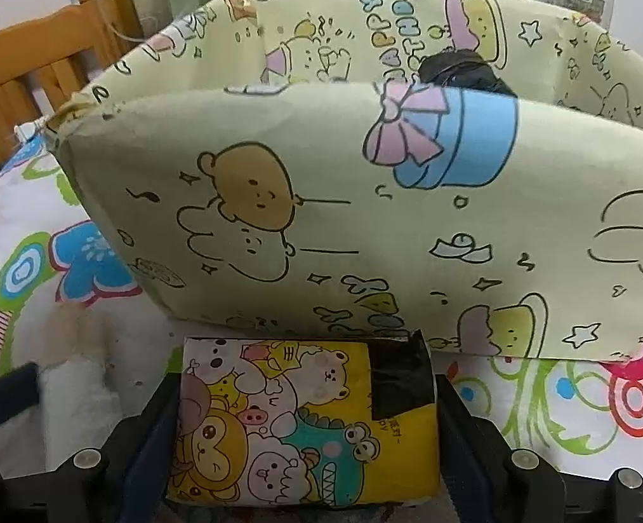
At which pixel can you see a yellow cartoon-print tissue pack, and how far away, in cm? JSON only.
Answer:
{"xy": [303, 417], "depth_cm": 9.5}

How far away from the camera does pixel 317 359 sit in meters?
0.106

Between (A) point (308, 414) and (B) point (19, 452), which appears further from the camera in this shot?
(B) point (19, 452)

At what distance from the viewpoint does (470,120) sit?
0.064 metres

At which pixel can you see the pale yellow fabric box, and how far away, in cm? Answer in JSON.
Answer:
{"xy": [373, 201], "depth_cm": 8.0}

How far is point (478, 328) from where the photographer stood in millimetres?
114

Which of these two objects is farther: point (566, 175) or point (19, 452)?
point (19, 452)

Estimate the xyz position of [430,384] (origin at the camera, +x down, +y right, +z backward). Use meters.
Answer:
(0.033, 0.030, -0.099)

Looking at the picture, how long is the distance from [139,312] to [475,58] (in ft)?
0.645

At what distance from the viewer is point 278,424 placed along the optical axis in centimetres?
9.4

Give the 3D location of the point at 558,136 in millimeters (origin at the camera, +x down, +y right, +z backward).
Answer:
(-24, 45, -62)

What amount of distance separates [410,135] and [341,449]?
7.3cm

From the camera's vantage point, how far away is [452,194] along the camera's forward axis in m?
0.076

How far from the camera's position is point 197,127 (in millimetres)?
73

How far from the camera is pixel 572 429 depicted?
0.366 ft

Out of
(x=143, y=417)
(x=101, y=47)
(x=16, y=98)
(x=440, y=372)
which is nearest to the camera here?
(x=143, y=417)

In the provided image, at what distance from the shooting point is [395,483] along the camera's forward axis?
0.084 m

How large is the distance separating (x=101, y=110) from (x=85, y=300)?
12.7 centimetres

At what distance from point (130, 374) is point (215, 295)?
0.060 meters
